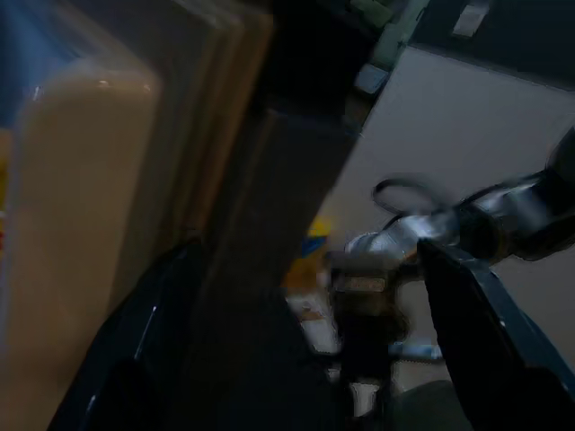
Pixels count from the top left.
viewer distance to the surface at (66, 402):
2.4 inches
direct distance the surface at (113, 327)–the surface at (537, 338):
3.2 inches
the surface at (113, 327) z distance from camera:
2.8 inches
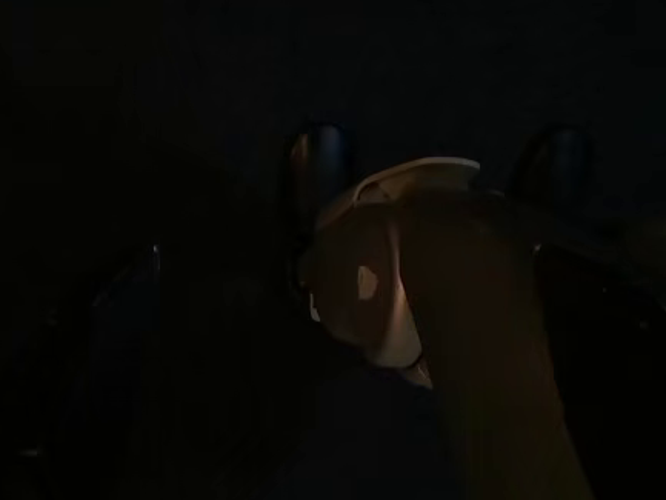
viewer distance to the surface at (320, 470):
27.0 inches
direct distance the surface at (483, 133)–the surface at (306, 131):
7.1 inches
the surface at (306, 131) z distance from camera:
23.0 inches
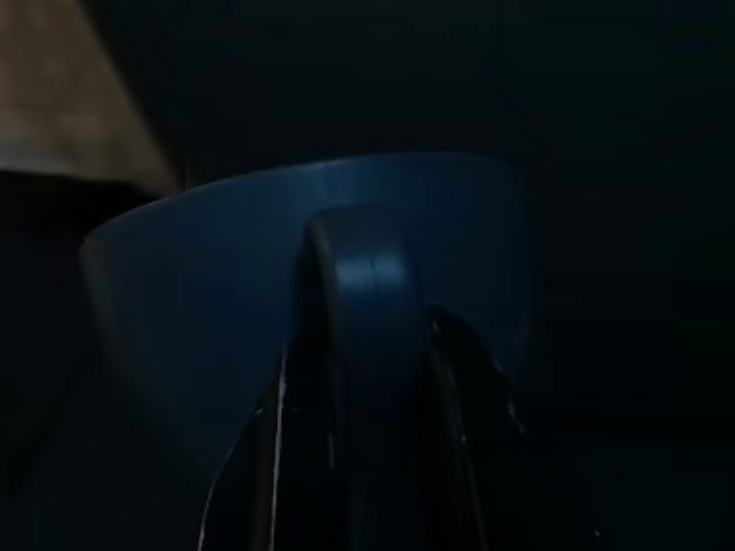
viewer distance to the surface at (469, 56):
18.2 inches
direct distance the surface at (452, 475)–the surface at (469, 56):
16.4 inches
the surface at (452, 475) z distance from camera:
3.1 inches
